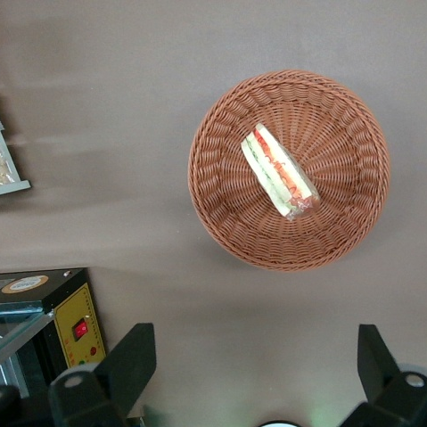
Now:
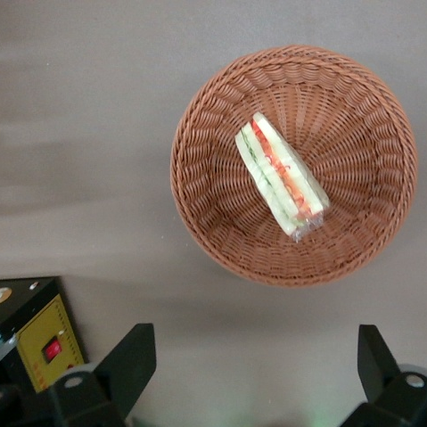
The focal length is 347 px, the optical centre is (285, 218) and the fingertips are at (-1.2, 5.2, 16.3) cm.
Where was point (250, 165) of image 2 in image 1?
[252, 164]
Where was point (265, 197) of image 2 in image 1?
[265, 189]
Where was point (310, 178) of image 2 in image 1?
[302, 174]
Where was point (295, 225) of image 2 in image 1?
[289, 208]
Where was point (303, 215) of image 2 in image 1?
[296, 199]
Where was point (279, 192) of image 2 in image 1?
[276, 183]
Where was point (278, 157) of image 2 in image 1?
[276, 156]
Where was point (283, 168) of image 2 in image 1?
[279, 165]
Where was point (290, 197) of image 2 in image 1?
[285, 186]
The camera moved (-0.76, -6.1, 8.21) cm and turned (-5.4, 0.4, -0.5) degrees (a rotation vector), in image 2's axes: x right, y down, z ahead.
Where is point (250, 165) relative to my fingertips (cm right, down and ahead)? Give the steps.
Same point in image 1: (252, 164)
Lens distortion: small
Without the rotation = (252, 164) rotated by (5.4, -0.4, 0.5) degrees = (250, 130)
Disparity in y = 130 - 165 = -35 px
Pixels from centre = 130 - 218 = -88 px
Depth = (focal length · move down - pixels from centre · move ahead) / disparity = (347 · (-6.1) - (-88) · 8.21) / (-35) = (-2116.7 - (-722.48)) / (-35) = -1394.22 / (-35) = 39.8 cm
Right of the camera = (x - centre x) · depth / focal length = (250 - 285) · 39.8 / 347 = -4.0 cm
Down from the camera = (y - centre y) · depth / focal length = (165 - 218) · 39.8 / 347 = -6.1 cm
From the fingertips = (right, down, depth) - fingertips = (-4.0, -6.1, 39.8) - (-1.2, 5.2, 16.3) = (-2.8, -11.3, 23.5) cm
Would the fingertips close on that exact spot? no
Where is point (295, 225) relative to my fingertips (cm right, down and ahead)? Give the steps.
Same point in image 1: (289, 208)
Lens distortion: small
Without the rotation = (289, 208) rotated by (5.4, -0.4, 0.5) degrees = (287, 175)
Disparity in y = 175 - 225 = -50 px
Pixels from centre = 175 - 218 = -43 px
Depth = (focal length · move down - pixels from centre · move ahead) / disparity = (347 · (-6.1) - (-43) · 8.21) / (-50) = (-2116.7 - (-353.03)) / (-50) = -1763.67 / (-50) = 35.3 cm
Right of the camera = (x - centre x) · depth / focal length = (295 - 285) · 35.3 / 347 = 1.0 cm
Down from the camera = (y - centre y) · depth / focal length = (225 - 218) · 35.3 / 347 = 0.7 cm
From the fingertips = (right, down, depth) - fingertips = (1.0, 0.7, 35.3) - (-1.2, 5.2, 16.3) = (2.2, -4.5, 19.0) cm
Would the fingertips close on that exact spot? no
